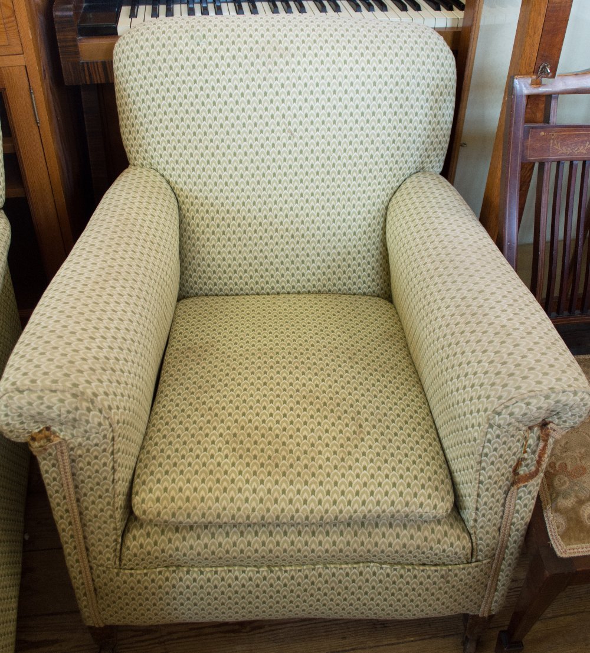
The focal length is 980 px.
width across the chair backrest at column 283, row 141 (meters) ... 0.6
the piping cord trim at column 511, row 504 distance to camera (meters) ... 1.5
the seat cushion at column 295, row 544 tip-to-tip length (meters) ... 0.5
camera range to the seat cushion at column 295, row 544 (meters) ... 1.5
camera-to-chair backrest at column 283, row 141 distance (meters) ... 1.8
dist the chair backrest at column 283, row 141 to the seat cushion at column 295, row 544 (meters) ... 0.8
